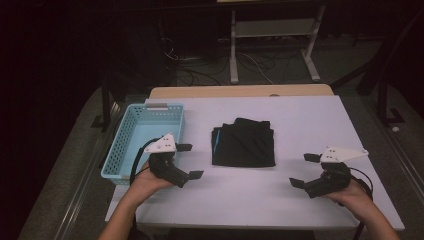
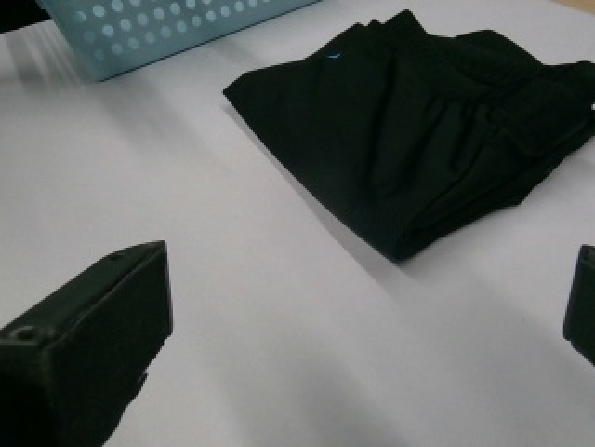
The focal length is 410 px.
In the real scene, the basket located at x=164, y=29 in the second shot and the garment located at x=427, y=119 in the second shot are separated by 10.1in, point to point.
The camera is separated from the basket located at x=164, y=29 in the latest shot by 14.4in.
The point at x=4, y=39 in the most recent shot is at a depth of 18.1in.
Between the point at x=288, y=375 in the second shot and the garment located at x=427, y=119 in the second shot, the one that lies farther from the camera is the garment located at x=427, y=119 in the second shot.
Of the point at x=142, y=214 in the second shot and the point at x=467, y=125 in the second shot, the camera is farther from the point at x=142, y=214 in the second shot.
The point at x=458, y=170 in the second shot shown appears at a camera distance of 7.6in.
